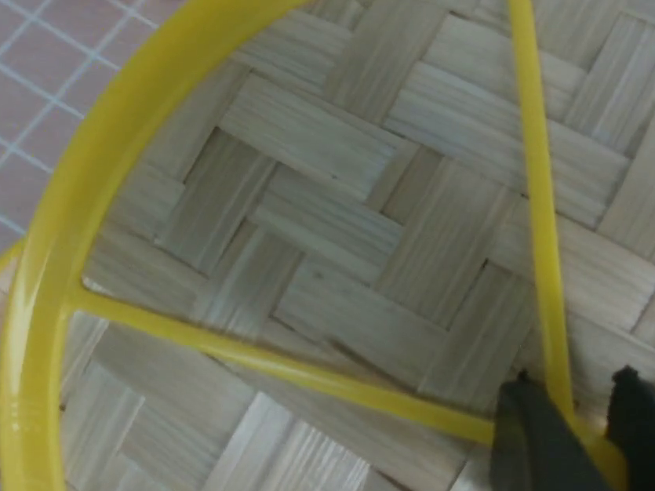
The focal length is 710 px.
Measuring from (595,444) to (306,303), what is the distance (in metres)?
0.059

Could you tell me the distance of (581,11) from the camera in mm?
147

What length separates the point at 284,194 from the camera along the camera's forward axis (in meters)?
0.146

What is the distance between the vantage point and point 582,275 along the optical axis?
5.34 inches

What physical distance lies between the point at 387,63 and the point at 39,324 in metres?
0.094

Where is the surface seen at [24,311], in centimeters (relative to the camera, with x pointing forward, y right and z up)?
(15.5, -6.7, -1.5)

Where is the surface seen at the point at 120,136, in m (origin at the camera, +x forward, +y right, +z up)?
(0.152, -0.045, 0.024)

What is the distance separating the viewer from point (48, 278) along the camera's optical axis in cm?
15.4

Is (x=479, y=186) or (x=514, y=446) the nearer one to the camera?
(x=514, y=446)

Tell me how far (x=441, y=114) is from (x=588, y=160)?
0.030 meters

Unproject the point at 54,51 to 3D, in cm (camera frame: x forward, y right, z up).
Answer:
(49.1, -18.9, 13.4)

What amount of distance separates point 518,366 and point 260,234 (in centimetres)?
5.7

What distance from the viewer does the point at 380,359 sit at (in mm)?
141

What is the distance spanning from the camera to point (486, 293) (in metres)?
0.138

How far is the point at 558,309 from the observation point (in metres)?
0.134

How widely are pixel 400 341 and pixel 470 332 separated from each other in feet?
0.044

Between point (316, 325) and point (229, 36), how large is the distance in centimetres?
6.5

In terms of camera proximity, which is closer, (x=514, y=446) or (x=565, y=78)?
(x=514, y=446)

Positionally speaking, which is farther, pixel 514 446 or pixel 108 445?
pixel 108 445

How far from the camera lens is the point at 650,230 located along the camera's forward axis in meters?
0.137

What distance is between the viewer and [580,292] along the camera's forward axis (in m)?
0.135
